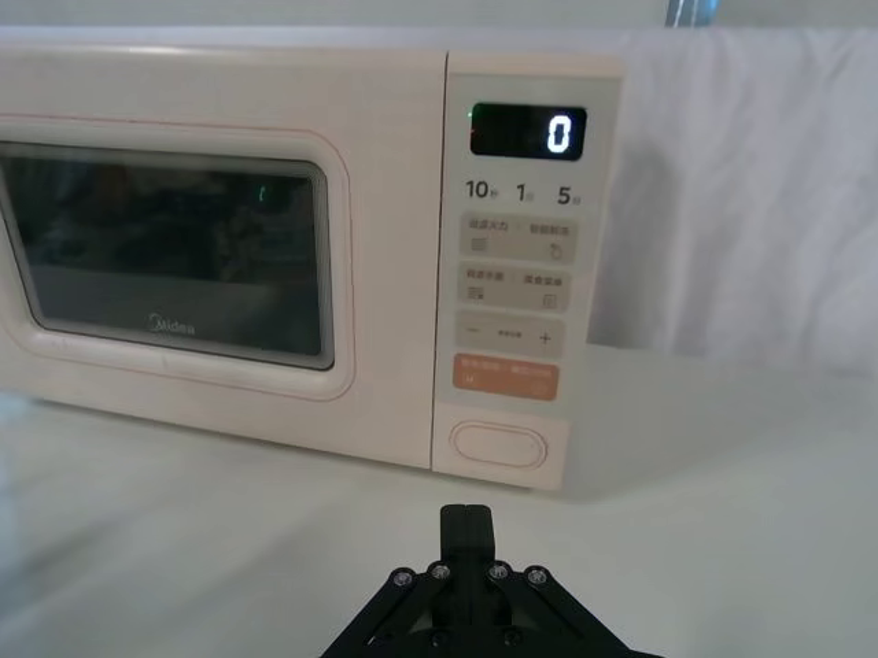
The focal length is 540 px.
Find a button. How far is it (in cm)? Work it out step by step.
Position in the image: (480, 442)
Opposite edges: (450, 438), (547, 451)
Apparent size = √((547 - 450)² + (451 - 438)²) = 98 px
True size ≈ 5.8 cm
Depth = focal length · true size / apparent size = 540 · 5.8 / 98 = 32.0 cm
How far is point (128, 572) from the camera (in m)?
0.279
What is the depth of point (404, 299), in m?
0.300
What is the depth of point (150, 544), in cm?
29.6
